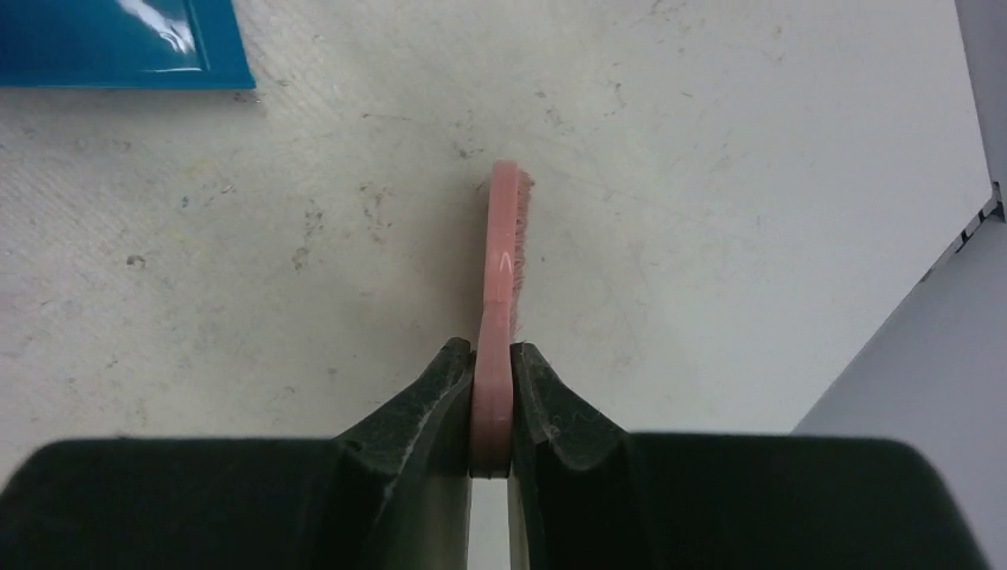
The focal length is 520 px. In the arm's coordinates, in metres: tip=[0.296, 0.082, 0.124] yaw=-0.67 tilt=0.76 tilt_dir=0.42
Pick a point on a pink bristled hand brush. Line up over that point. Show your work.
Pink bristled hand brush: pixel (505, 238)
Spot straight below the gripper: (396, 273)
Error right in the image ~ 0.015 m
Error up in the image ~ 0.029 m
Image right, in the arm's axes = (cos(yaw), sin(yaw)) = (cos(-0.67), sin(-0.67)) = (0.784, -0.621)
Image up, in the arm's axes = (-sin(yaw), cos(yaw)) = (0.621, 0.784)
Move = error right * image right + error up * image up = 0.015 * (0.784, -0.621) + 0.029 * (0.621, 0.784) = (0.030, 0.013) m
Goal = tip + move = (0.296, 0.082) + (0.030, 0.013) = (0.326, 0.095) m
Length of the move = sqrt(0.030**2 + 0.013**2) = 0.033 m
Lined up before moving (within 0.02 m)? 0.033 >= 0.02, so no
